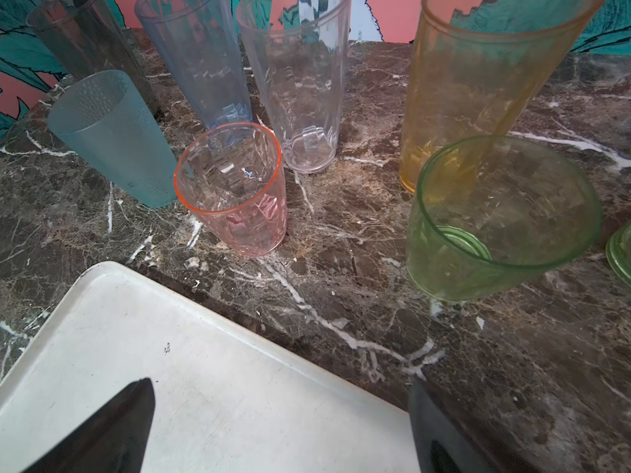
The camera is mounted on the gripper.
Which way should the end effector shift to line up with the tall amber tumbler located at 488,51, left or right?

Right.

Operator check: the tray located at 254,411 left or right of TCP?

Left.

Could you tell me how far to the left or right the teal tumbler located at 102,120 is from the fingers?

Left by 14.0 centimeters.

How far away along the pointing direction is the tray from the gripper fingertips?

Approx. 6.5 centimeters.

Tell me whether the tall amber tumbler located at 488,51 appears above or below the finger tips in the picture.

Above.

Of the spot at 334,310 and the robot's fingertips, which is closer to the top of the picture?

The spot at 334,310.

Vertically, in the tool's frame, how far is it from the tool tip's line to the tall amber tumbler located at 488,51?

Up by 10.9 centimeters.

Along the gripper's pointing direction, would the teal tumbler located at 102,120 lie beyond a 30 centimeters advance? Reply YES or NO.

NO.

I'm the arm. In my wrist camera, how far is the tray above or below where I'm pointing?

Down by 10.8 centimeters.

